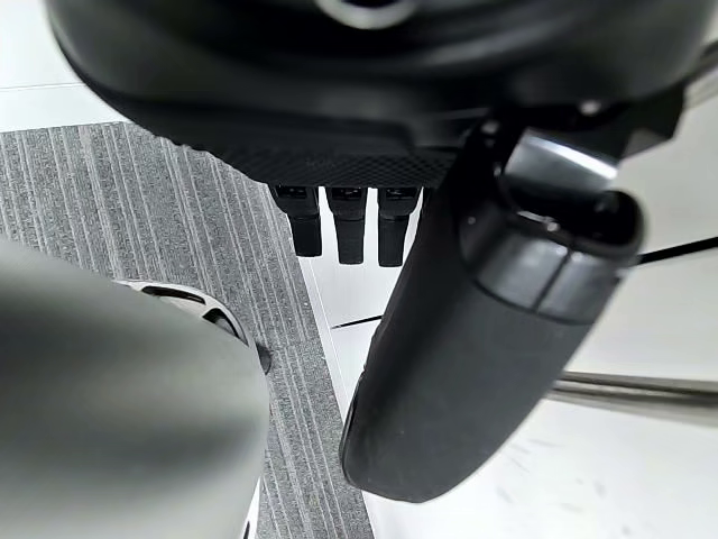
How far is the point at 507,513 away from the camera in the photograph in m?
0.19

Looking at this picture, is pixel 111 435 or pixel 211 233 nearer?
pixel 111 435

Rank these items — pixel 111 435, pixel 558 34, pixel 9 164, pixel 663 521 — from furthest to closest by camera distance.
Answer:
pixel 9 164 > pixel 663 521 > pixel 111 435 > pixel 558 34

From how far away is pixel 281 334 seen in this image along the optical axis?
1.909ft

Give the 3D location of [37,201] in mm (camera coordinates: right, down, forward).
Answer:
(-520, -130, 504)

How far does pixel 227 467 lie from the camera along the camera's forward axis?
0.357ft

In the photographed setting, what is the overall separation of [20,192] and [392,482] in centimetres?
71.3

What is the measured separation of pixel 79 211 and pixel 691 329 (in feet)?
2.32

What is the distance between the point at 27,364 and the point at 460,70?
10.3 centimetres

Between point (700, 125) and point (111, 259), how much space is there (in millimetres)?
662

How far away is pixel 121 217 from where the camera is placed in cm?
53.5

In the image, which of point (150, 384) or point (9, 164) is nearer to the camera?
point (150, 384)

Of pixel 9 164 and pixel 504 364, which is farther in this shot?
pixel 9 164

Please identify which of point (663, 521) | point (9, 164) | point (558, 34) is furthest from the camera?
point (9, 164)

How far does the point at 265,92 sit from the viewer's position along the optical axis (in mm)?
44

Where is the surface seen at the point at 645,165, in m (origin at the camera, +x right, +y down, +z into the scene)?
(0.066, -0.030, 0.083)

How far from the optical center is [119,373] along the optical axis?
3.57 inches

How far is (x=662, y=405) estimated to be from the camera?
9.6 centimetres

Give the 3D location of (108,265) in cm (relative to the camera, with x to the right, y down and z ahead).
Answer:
(-41.8, -3.2, 51.9)

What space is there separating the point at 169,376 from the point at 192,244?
52.5cm

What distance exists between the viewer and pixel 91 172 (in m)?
0.53

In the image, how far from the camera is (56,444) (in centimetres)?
6.8

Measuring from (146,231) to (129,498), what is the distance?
581 mm
